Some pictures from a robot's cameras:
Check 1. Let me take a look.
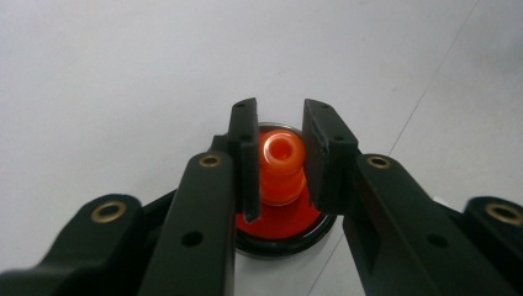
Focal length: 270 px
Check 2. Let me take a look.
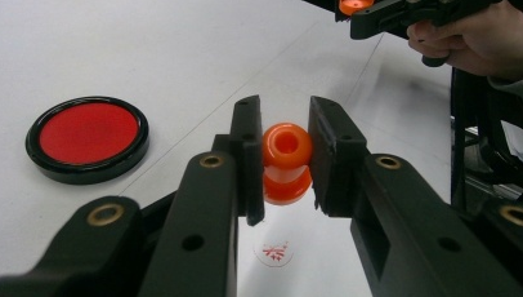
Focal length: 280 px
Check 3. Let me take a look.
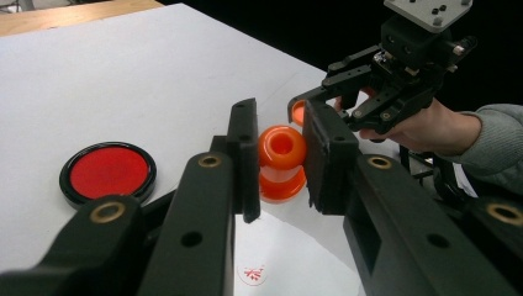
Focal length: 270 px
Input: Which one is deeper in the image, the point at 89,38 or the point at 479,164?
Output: The point at 89,38
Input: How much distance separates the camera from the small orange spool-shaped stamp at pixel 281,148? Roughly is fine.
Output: Roughly 103 millimetres
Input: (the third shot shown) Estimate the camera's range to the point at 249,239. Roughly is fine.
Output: Roughly 220 millimetres
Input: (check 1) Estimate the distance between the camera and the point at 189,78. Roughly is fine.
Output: Roughly 173 millimetres
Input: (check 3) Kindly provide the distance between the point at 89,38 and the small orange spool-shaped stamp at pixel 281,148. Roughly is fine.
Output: Roughly 392 millimetres
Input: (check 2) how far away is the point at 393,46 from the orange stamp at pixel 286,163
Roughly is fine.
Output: Roughly 391 millimetres
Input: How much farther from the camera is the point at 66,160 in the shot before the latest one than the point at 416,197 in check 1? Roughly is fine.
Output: 103 millimetres
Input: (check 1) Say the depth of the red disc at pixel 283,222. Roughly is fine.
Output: Roughly 116 millimetres
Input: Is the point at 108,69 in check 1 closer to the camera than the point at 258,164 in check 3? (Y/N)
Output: N
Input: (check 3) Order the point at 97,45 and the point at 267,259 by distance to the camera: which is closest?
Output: The point at 267,259
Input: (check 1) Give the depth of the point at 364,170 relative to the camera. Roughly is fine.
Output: Roughly 70 millimetres
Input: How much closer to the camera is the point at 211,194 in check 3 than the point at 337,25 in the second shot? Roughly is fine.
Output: 351 millimetres
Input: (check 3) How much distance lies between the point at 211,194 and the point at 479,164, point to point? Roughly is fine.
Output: Roughly 327 millimetres
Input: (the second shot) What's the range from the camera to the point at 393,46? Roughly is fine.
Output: Roughly 404 millimetres
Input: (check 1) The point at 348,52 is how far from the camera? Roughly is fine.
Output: Roughly 204 millimetres
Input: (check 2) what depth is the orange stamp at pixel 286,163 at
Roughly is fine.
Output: Roughly 95 millimetres
